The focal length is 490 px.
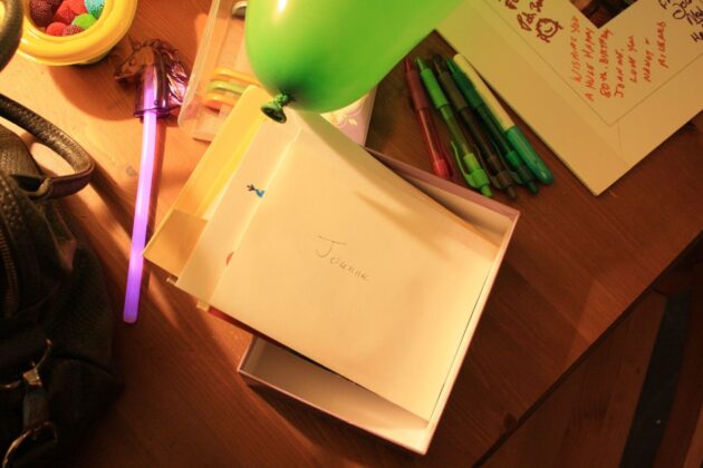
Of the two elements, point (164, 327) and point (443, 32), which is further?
point (443, 32)

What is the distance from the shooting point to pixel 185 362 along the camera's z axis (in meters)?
0.39

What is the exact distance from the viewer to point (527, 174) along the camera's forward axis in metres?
0.44

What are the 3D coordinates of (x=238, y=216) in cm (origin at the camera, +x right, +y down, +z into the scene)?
(-8, -1, 36)

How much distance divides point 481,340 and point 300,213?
0.61 feet

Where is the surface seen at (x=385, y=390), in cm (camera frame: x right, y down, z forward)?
(2, 11, 35)

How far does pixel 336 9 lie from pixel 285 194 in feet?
0.42

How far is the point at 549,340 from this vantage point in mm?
415

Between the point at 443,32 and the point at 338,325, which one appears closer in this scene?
the point at 338,325

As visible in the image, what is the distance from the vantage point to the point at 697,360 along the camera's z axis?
1.89 ft

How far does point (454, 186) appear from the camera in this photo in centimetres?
37

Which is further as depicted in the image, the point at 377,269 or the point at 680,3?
the point at 680,3

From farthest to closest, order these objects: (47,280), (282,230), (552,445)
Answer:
(552,445), (282,230), (47,280)

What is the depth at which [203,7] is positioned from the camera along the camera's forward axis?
0.47 metres

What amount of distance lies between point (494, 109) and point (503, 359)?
8.8 inches

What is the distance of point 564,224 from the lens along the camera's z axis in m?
0.45

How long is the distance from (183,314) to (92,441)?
4.4 inches

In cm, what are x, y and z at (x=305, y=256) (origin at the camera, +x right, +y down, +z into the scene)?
(-3, 2, 35)

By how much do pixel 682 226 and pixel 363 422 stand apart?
343mm

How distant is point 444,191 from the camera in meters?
0.38

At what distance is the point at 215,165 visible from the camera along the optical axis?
1.26ft

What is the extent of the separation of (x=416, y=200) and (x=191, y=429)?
246mm

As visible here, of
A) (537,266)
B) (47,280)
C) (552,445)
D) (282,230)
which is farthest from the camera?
(552,445)
